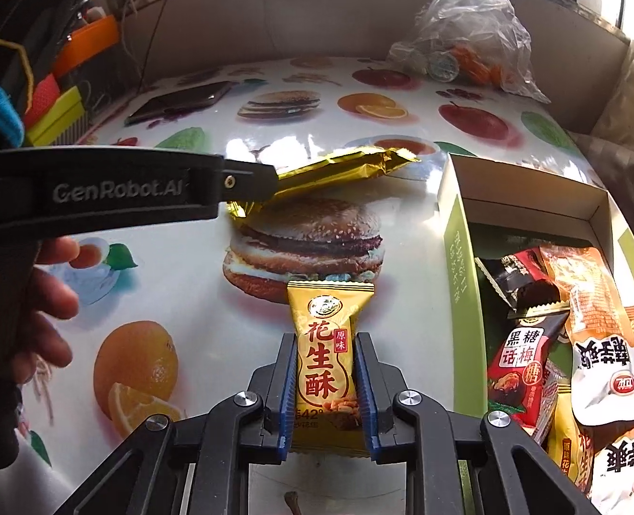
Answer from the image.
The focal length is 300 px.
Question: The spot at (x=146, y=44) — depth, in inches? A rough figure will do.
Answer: Somewhere near 17 in.

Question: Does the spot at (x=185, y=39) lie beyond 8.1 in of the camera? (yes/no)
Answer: Yes

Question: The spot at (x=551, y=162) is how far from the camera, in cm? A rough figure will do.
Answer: Close to 22 cm.

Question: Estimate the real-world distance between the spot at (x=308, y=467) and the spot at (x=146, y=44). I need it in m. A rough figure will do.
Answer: About 0.74 m apart.

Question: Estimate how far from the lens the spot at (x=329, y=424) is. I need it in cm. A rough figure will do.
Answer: Close to 9 cm.

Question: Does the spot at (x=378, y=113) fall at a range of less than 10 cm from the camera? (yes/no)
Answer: No

